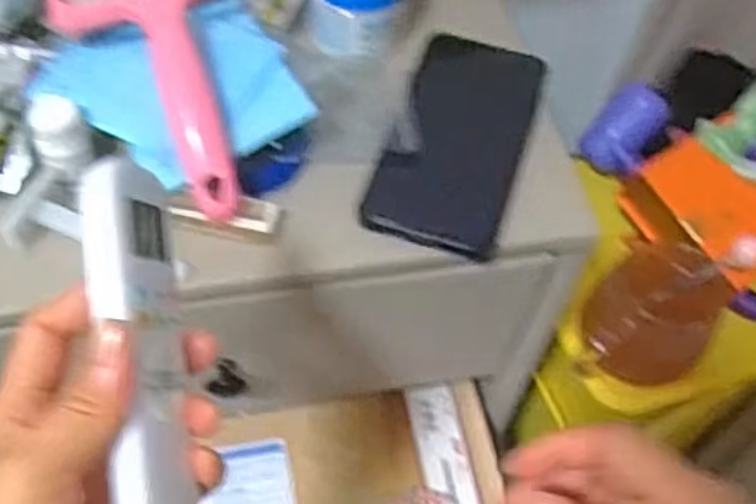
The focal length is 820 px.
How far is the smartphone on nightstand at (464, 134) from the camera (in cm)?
47.9
